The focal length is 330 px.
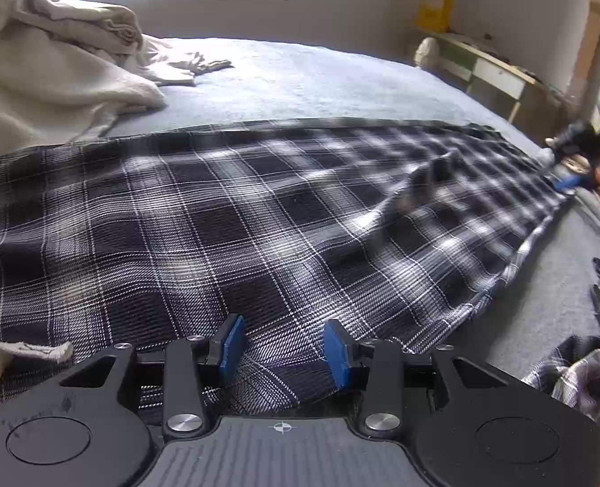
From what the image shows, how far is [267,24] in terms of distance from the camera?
1286mm

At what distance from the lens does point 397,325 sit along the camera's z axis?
165 millimetres

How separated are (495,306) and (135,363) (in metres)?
0.22

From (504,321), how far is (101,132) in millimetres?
372

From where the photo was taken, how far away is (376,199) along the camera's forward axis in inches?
10.11

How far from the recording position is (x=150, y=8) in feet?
3.40

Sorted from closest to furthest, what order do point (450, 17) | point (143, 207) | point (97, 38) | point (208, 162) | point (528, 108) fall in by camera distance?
1. point (143, 207)
2. point (208, 162)
3. point (97, 38)
4. point (528, 108)
5. point (450, 17)

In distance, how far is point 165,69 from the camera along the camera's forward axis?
1.395 ft

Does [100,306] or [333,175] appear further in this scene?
[333,175]

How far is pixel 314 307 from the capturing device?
0.548ft

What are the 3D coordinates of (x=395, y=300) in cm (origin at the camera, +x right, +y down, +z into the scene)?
(5.4, 3.2, 17.9)

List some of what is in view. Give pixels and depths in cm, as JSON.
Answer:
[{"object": "grey-blue bed", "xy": [327, 75], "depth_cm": 56.7}, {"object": "desk", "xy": [488, 66], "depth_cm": 117.9}, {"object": "black-and-white plaid garment", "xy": [238, 222], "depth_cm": 20.2}]

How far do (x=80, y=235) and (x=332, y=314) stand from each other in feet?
0.48

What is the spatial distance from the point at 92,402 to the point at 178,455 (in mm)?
26

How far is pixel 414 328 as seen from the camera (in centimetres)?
16.5

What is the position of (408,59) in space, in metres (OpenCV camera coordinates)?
(0.608, -1.006, 1.564)

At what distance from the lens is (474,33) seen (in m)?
1.51

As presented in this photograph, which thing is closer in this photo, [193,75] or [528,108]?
[193,75]
